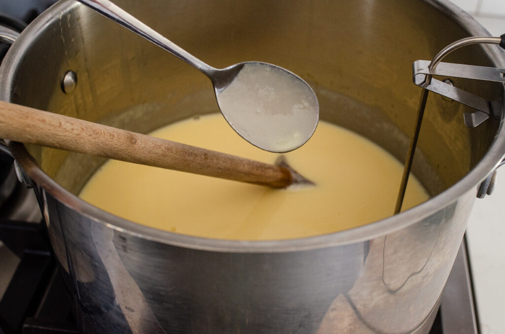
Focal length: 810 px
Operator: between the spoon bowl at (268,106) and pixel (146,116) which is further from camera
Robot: pixel (146,116)
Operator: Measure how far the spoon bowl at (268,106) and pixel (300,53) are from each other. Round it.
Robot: about 8 cm
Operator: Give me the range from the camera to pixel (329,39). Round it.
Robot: about 48 cm
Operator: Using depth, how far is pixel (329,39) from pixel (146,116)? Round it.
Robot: about 12 cm
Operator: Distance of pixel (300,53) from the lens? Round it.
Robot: about 50 cm
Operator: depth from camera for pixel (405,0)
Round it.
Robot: about 43 cm
